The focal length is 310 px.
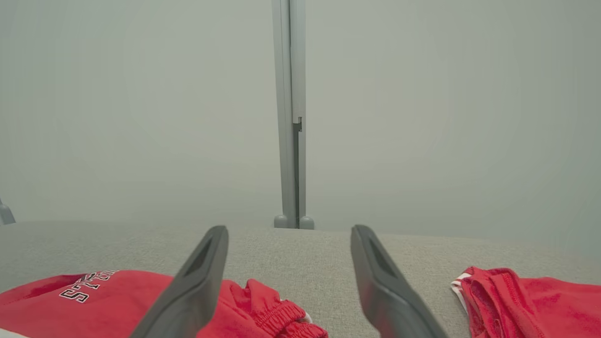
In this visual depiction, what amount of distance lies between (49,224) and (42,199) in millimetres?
559

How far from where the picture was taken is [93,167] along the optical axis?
2.896ft

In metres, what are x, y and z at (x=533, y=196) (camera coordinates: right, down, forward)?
(0.549, 0.065, 0.737)

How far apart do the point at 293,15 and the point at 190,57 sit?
0.263 meters

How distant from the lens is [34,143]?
2.902ft

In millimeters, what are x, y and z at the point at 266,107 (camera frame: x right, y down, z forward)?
(-87, -148, 770)

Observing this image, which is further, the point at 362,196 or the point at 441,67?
the point at 362,196

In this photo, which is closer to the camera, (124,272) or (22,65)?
(124,272)

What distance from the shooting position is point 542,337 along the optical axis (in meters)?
0.215

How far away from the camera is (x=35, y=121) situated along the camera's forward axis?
86.3cm

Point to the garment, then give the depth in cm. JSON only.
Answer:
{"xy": [91, 324], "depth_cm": 22.9}

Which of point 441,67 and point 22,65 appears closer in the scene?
point 441,67

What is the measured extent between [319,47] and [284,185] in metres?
0.341

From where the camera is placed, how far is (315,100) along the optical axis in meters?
0.746

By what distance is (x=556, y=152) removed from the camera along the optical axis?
0.703 metres

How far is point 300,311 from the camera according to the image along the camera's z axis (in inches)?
9.51

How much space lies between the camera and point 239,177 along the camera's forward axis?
83.4 cm

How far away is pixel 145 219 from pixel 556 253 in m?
0.973
